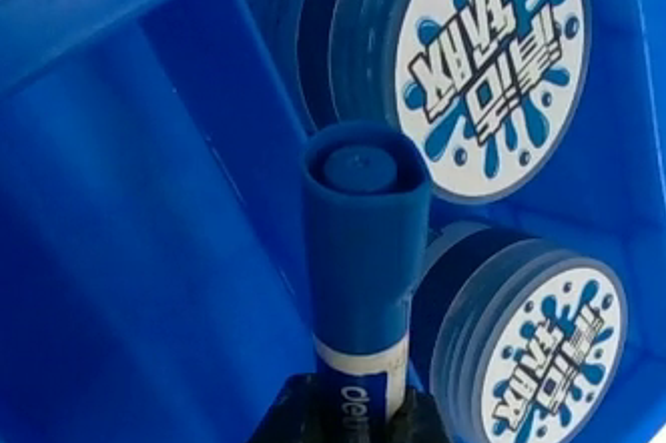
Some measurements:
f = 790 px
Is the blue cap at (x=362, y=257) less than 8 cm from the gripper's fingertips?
yes
